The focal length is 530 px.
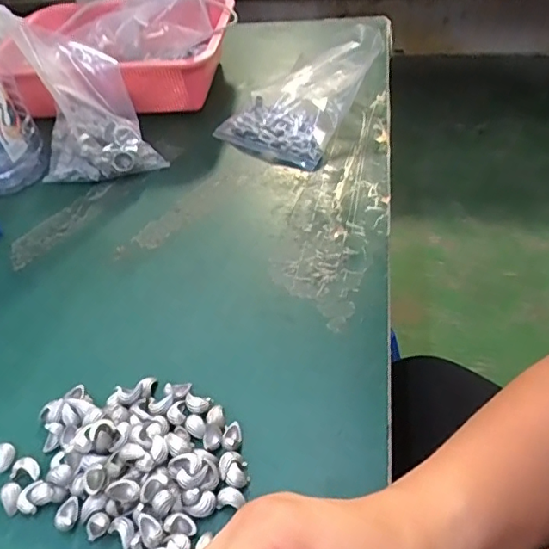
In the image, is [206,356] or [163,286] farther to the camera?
[163,286]

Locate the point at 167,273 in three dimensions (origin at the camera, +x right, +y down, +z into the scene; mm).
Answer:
(-98, -1, 483)

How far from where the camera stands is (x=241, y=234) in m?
0.505

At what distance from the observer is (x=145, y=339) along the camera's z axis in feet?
1.421

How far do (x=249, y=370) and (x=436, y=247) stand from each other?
113.2cm

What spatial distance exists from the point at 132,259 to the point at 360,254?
21.0cm

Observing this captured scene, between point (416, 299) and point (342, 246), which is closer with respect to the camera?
point (342, 246)

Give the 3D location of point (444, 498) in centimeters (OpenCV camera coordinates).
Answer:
(7.1, 9.4, 22.2)

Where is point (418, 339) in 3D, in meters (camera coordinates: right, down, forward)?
(0.356, 0.161, 1.312)

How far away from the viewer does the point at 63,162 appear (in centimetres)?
58.8

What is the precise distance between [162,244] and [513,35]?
66.39 inches

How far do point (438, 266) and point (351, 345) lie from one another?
105.7cm

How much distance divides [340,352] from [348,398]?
1.60 inches

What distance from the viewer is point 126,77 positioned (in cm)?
60.1

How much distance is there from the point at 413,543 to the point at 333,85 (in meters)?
0.537

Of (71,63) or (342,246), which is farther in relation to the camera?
(71,63)

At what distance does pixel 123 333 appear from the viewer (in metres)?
0.439

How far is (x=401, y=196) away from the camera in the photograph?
64.03 inches

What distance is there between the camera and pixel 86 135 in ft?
1.867

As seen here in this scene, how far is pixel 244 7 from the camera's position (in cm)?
202.4

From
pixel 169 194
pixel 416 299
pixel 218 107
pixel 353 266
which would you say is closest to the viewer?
pixel 353 266

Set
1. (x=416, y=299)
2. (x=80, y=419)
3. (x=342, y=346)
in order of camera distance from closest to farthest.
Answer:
(x=80, y=419)
(x=342, y=346)
(x=416, y=299)

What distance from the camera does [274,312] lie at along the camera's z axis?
0.438 m
